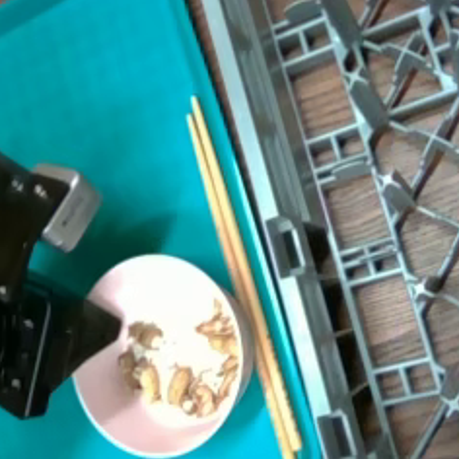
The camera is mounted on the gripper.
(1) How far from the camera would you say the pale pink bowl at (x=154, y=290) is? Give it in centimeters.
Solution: Maybe 40.8 centimetres.
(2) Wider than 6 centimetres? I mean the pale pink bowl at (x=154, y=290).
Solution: Yes
